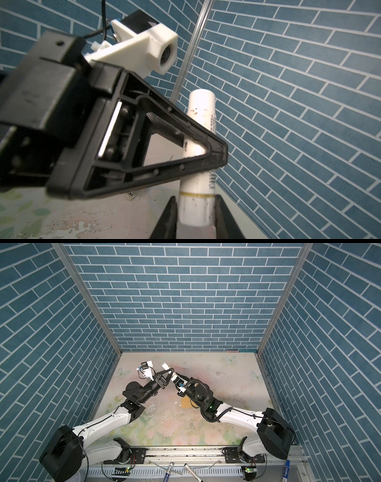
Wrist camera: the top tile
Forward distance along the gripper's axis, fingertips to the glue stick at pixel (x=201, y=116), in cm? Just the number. 3.2
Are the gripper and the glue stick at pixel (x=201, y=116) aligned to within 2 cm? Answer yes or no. No
